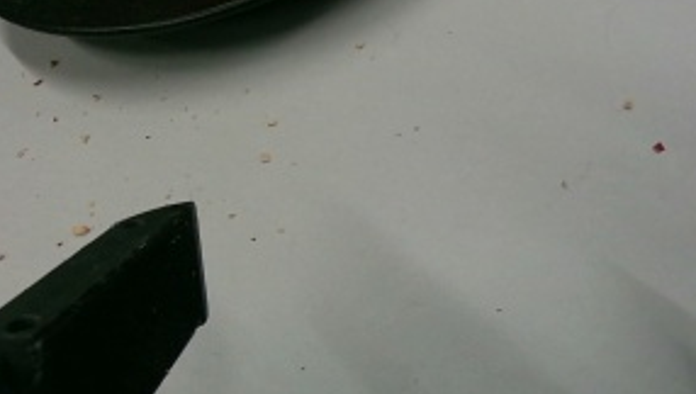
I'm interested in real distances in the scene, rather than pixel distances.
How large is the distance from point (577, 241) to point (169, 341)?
0.089m

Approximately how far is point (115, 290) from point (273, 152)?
0.302 feet

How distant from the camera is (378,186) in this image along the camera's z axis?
0.467 feet

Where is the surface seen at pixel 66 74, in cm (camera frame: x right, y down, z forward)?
(-10.2, -4.5, 20.4)

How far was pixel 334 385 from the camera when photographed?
0.117 meters

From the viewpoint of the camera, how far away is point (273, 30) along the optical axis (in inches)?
7.45

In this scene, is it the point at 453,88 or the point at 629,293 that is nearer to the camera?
the point at 629,293

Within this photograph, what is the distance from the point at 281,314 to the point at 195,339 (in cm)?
2.1

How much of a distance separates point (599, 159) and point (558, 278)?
3.5 cm

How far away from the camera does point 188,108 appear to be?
17.8cm

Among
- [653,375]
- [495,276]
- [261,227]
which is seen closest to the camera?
[653,375]

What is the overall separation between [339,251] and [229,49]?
0.094 m

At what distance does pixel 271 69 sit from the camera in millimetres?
178

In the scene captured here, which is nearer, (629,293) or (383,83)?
(629,293)

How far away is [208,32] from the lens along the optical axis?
7.78 inches

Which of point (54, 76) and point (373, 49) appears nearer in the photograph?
point (373, 49)

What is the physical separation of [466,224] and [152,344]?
0.078 meters

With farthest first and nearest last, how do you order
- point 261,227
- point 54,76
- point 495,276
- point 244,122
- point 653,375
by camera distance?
point 54,76
point 244,122
point 261,227
point 495,276
point 653,375

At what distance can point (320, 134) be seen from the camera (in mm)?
157

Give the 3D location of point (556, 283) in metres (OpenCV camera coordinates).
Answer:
(0.047, 0.020, 0.115)

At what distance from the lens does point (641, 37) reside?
0.146 m

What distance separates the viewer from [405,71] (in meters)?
0.163

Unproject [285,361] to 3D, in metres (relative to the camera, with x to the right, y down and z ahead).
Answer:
(-0.014, 0.037, 0.123)
